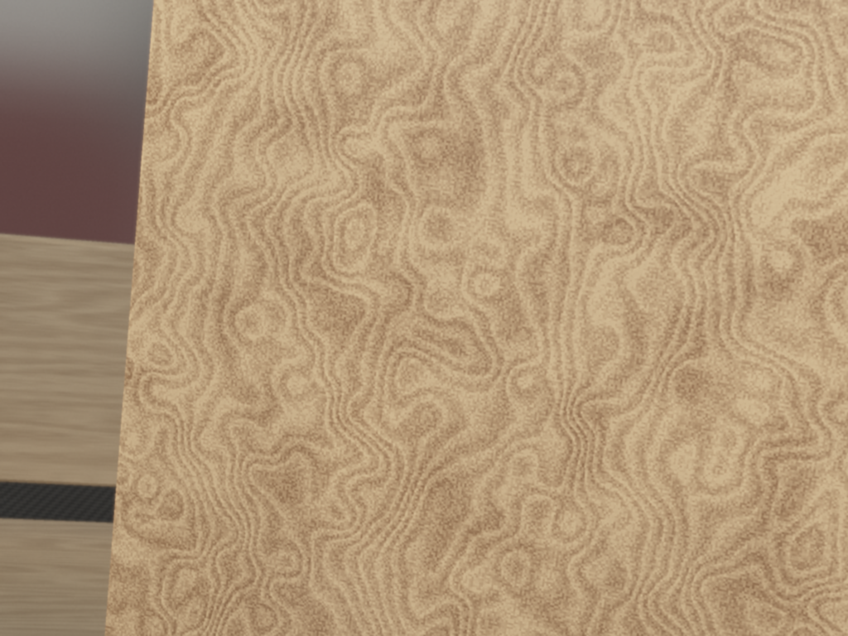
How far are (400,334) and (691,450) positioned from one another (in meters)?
0.065

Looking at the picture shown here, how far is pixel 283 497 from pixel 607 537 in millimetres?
71

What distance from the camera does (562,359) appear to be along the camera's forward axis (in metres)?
0.294

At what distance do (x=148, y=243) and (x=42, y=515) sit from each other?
3151 mm

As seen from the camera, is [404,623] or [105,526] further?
[105,526]

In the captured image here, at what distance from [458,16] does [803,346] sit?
95 mm

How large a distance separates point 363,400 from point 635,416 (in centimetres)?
5.8

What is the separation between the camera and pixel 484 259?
0.295 metres

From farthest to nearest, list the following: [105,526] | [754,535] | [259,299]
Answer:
[105,526] > [259,299] > [754,535]

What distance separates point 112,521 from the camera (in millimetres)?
3333

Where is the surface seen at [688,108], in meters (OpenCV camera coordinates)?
(0.052, -0.041, 0.280)

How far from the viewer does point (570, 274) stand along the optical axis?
0.291 meters

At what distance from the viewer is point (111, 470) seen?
1.954 meters

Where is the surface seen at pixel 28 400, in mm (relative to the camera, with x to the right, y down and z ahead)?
(-527, 110, 1912)

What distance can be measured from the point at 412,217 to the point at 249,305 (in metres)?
0.042

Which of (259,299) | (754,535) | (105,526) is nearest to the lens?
(754,535)

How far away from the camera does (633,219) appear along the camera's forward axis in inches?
11.26

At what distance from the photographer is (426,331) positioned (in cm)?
30.1

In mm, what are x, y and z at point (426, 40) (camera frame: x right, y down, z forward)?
(0, -56, 292)

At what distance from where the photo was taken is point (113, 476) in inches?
77.01

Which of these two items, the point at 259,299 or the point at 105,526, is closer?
the point at 259,299

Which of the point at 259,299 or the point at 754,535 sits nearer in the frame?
the point at 754,535

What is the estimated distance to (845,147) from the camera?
10.77 inches
